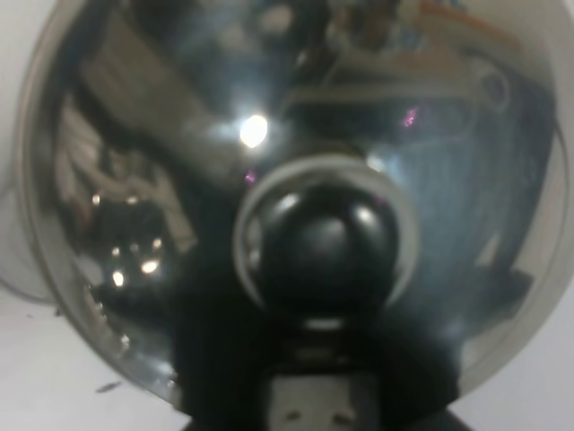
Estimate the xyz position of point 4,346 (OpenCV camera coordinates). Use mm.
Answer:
(-130, 59, 252)

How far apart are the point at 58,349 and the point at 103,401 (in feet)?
0.26

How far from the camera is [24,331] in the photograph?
251 mm

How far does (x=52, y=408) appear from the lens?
0.31 meters

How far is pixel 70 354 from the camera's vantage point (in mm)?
283

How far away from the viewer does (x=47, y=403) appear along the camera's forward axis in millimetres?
308

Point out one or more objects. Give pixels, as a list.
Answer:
- stainless steel teapot (296, 135)

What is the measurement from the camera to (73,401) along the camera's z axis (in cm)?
32.1

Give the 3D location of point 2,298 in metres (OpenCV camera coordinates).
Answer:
(-0.118, 0.034, 0.228)

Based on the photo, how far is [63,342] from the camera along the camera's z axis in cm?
27.3

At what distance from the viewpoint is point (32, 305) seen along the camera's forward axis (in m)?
0.24

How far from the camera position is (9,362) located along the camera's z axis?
0.26 metres
